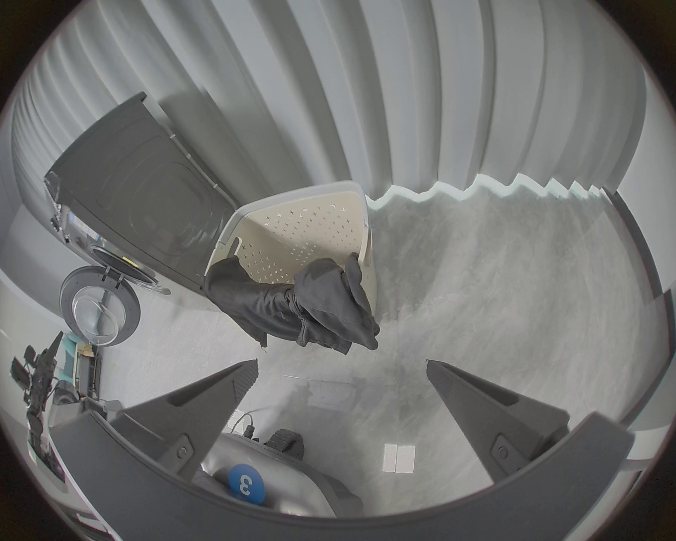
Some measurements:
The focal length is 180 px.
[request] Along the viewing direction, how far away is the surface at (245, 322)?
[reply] 40.4 centimeters
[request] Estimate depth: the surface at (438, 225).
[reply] 68.7 centimeters
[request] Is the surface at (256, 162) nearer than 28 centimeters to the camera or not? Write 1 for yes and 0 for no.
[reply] 0
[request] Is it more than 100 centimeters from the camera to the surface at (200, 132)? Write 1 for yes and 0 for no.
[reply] 0
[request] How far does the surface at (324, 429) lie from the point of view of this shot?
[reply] 45.9 centimeters
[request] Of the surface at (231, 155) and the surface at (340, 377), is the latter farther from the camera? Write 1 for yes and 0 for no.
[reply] 0
